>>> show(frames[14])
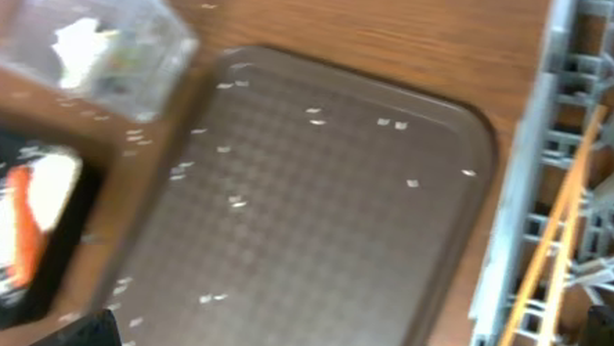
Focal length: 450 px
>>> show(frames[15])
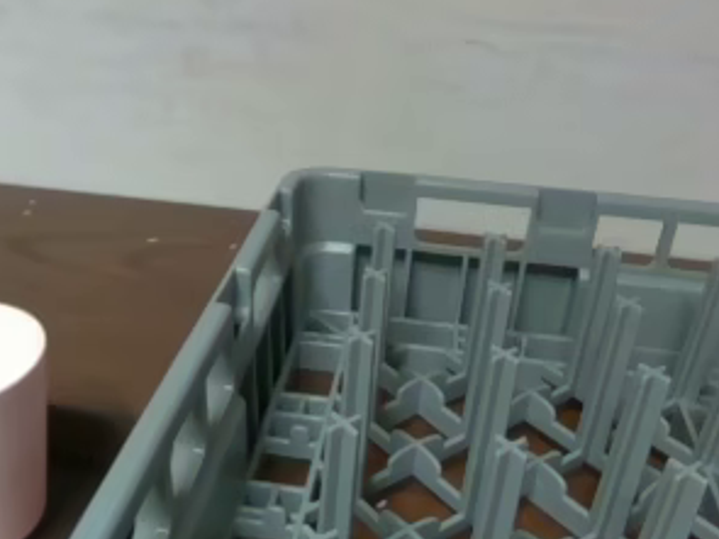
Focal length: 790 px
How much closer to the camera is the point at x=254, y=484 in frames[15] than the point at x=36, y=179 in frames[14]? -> 0.198 meters
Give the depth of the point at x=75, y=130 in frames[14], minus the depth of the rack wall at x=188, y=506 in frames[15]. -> 0.276 meters
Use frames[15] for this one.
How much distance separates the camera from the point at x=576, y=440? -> 0.368 meters
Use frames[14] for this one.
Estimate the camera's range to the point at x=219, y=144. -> 0.453 meters
